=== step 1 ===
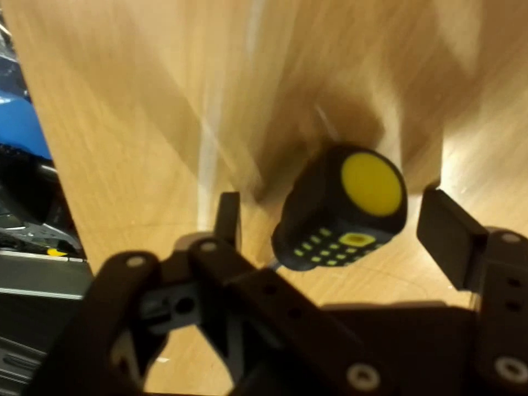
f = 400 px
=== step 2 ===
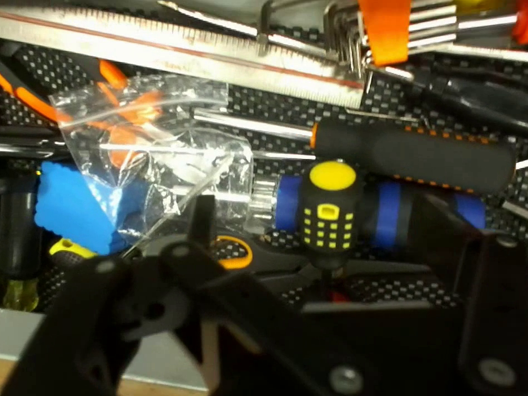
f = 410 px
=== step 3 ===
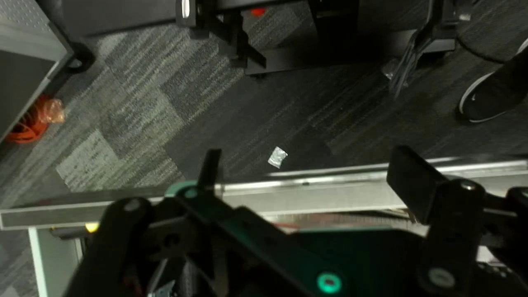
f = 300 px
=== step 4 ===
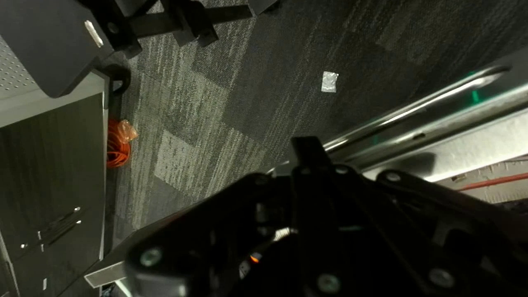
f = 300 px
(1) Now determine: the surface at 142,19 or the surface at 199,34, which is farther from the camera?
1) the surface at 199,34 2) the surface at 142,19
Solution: 1
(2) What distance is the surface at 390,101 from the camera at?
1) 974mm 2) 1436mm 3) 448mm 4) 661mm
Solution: 1
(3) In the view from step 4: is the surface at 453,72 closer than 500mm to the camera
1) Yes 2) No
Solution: 2
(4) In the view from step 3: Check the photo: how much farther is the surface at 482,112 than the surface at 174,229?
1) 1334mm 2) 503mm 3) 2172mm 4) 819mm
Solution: 4
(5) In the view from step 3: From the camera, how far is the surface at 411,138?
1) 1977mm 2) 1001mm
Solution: 2
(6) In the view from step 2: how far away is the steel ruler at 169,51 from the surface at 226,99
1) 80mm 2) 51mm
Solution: 2
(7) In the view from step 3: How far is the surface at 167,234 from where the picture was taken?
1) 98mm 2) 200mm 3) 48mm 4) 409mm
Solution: 1
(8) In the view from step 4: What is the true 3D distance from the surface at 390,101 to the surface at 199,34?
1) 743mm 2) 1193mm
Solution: 1
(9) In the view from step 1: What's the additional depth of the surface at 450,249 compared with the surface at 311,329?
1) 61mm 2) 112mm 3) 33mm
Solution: 1
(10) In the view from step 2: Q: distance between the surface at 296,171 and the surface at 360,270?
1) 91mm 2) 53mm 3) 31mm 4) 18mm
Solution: 1
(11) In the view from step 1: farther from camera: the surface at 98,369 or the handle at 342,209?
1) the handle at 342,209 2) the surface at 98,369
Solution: 1
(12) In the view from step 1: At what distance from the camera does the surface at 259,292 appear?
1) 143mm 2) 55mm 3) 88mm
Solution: 3
